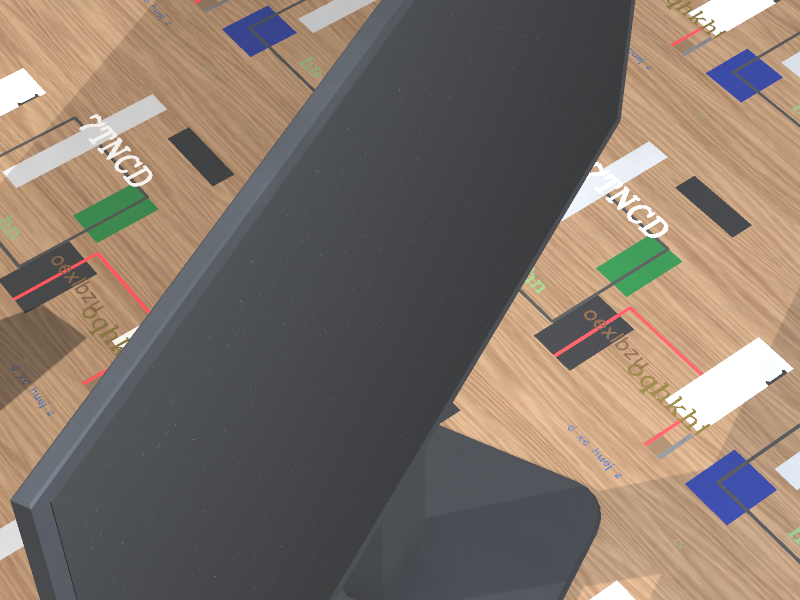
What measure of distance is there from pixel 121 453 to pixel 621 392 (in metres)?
0.633

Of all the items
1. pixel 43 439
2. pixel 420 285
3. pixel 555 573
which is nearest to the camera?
pixel 420 285

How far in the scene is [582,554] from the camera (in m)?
1.166

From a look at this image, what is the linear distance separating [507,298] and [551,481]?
15.4 cm

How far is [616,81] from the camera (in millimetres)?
1154

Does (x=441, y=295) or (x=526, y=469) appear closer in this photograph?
(x=441, y=295)

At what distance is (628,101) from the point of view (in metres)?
1.416

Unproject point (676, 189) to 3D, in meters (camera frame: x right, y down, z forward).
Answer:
(0.196, -0.078, 1.362)

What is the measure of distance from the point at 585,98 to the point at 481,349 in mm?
156

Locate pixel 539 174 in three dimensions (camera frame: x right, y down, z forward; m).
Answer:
(0.077, -0.070, 1.064)

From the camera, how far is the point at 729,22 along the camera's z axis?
1.468 meters

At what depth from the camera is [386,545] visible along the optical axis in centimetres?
108.9

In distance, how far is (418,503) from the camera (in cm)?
112.2

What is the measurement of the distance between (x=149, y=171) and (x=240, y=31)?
0.155 m

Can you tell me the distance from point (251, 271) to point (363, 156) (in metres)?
0.093

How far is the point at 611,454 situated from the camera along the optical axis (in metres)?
1.222

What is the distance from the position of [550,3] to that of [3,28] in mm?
636

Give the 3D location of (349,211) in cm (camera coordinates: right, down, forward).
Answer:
(-2.1, -3.7, 79.4)

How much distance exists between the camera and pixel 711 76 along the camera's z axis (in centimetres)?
143.2

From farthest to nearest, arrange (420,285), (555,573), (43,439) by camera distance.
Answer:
(43,439) > (555,573) > (420,285)

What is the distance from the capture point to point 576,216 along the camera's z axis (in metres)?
1.347

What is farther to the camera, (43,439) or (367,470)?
(43,439)
